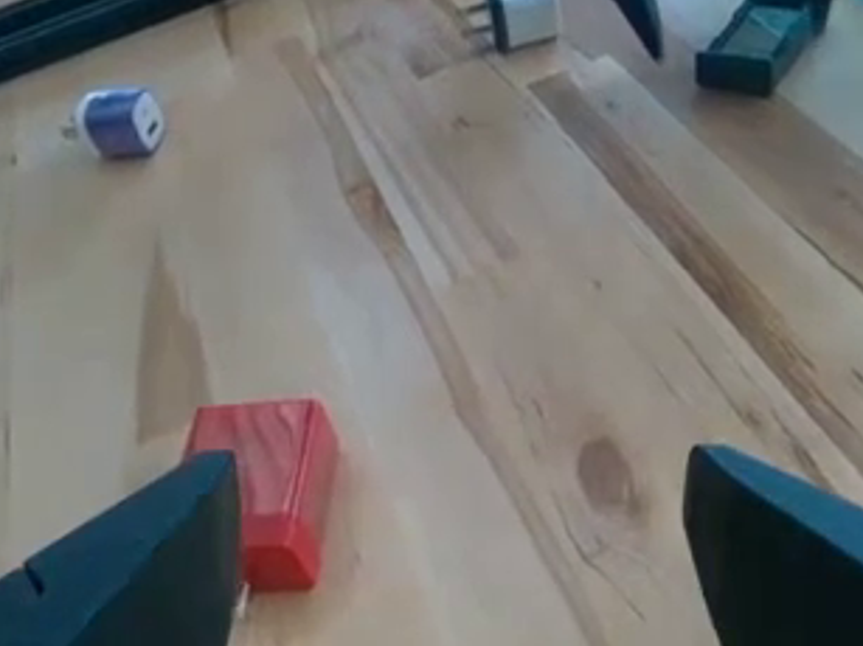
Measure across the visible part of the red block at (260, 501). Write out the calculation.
Real size ≈ 6.1 cm
Edge pixels: (260, 403), (260, 591)
Size in the image = 591 - 403 = 188 px
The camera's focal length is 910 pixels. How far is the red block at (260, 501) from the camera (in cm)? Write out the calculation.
Depth = focal length * real size / size in the image = 910 * 6.1 / 188 = 29.5 cm
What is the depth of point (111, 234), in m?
0.443
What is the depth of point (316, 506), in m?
0.292
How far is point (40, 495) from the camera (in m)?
0.338
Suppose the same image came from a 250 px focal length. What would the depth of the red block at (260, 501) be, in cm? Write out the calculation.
Depth = focal length * real size / size in the image = 250 * 6.1 / 188 = 8.1 cm
